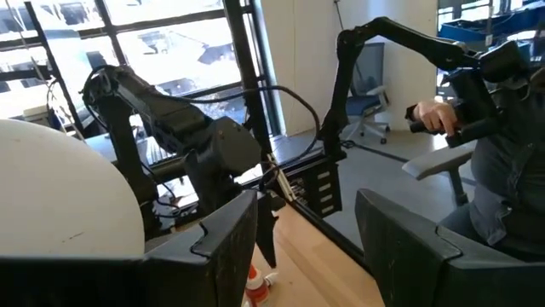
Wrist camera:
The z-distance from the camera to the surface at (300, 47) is 3.34 m.
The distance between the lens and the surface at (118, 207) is 0.20 m.
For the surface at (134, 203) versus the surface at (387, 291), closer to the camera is the surface at (387, 291).
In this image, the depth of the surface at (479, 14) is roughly 2.85 m.
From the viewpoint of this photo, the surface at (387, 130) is 3.75 m away.
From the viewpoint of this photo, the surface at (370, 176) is 2.68 m away.
